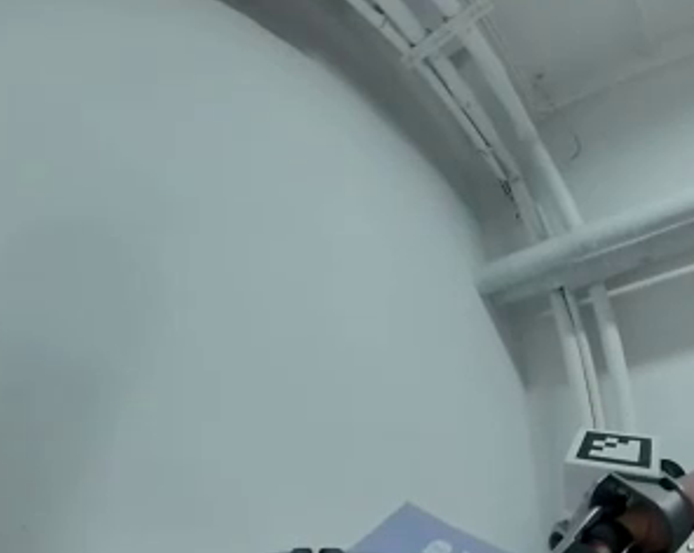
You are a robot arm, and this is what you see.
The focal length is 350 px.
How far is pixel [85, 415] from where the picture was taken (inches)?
14
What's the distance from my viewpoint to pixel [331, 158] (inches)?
47
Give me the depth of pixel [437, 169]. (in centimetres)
201
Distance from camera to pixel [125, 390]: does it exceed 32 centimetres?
yes
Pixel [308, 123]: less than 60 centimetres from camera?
no
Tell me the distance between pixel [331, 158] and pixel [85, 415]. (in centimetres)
104
